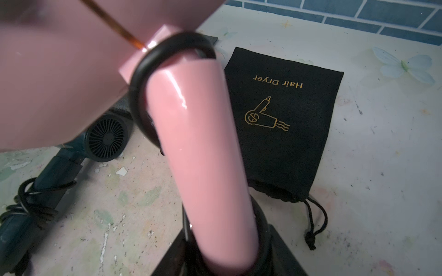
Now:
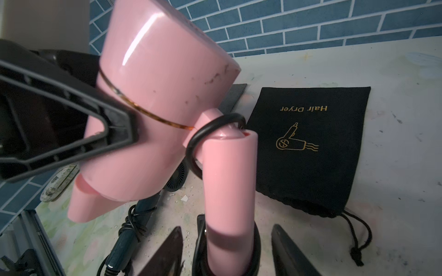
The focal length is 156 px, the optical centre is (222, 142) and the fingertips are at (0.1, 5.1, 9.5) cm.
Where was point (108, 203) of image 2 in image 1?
out of view
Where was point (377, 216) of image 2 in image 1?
[332, 201]
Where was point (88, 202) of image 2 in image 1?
out of view
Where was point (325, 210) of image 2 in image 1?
[289, 195]
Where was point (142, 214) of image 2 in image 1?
[46, 191]
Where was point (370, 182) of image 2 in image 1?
[330, 168]
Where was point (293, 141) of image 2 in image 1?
[263, 116]
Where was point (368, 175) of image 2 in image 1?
[329, 161]
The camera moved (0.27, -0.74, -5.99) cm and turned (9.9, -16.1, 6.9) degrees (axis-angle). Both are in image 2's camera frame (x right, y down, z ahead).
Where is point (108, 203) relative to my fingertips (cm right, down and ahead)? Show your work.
In image 1: out of view, so can't triangulate
Depth by eye ≈ 11.4 cm
Right of the camera ≈ -8.4 cm
Down from the camera ≈ 4.1 cm
Offset = (right, down, depth) - fingertips = (-8.4, 4.1, 11.4) - (0.1, 5.1, 9.5) = (-8.5, -1.0, 1.9) cm
Between the fingers? no
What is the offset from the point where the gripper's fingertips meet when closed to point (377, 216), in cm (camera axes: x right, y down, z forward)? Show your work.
In image 1: (332, 201)
Lens distortion: small
Corrected for the turn = (332, 201) rotated by (-9.9, 16.1, -6.9) degrees = (447, 238)
Disparity in x = 447 - 377 = 70 px
Pixels from centre = 447 - 222 = 225 px
Depth = (focal length * move right - pixels from centre * move ahead) / disparity = (156 * 0.27 - 225 * (-5.99)) / 70 = (42.12 - (-1347.75)) / 70 = 1389.87 / 70 = 19.9 cm
Right of the camera ≈ 19.9 cm
Down from the camera ≈ 8.8 cm
Offset = (right, down, depth) - fingertips = (19.9, 8.8, 19.9) - (0.1, 5.1, 9.5) = (19.8, 3.7, 10.4) cm
Between the fingers? no
